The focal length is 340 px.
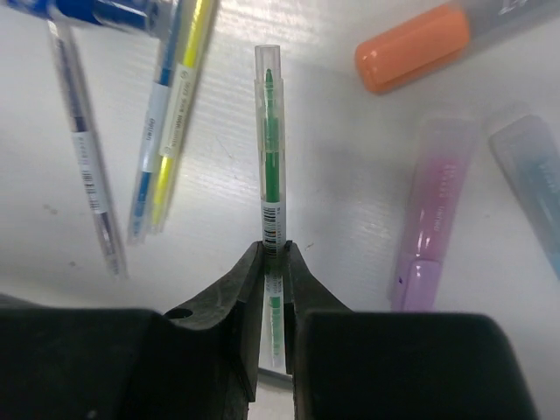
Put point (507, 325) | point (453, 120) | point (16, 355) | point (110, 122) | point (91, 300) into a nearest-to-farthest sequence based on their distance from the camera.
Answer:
point (16, 355) → point (453, 120) → point (110, 122) → point (507, 325) → point (91, 300)

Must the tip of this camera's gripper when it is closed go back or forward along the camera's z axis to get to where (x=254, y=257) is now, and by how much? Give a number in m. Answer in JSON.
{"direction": "back", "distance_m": 0.029}

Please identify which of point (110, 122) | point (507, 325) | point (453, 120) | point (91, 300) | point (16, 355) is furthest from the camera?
point (91, 300)

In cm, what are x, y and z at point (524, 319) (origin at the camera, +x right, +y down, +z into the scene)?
(14.6, 6.9, 20.9)

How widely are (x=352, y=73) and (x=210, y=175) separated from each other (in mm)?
92

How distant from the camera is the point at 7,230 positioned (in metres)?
0.224

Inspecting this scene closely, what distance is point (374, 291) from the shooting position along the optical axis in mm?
213

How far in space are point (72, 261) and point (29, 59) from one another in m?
0.125

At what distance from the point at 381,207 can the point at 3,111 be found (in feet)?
0.715

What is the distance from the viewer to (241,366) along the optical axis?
0.073 meters

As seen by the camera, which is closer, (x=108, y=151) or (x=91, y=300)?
(x=108, y=151)

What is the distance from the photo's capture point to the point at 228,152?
0.187 metres

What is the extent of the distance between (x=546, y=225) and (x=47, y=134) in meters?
0.275

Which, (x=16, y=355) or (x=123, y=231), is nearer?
(x=16, y=355)

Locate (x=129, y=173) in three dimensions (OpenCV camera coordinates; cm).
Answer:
(-9.1, -2.0, 19.8)

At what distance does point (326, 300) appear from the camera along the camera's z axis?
0.084 metres

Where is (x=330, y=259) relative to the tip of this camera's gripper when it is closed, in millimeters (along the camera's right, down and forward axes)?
(31, 12, 58)

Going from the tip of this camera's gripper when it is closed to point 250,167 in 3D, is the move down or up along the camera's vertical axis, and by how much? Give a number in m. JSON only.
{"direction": "up", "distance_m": 0.041}

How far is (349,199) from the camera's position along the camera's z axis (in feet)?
0.624

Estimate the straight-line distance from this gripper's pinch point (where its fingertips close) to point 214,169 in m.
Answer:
0.068

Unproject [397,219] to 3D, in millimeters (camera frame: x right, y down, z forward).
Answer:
(61, 7, 192)

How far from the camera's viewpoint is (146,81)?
176mm

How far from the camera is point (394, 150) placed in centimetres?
17.7

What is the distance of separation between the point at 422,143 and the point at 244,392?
143mm

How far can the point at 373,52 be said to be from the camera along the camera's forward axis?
14.8 cm

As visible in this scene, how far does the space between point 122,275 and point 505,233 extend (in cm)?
23.6

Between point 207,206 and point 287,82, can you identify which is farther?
point 207,206
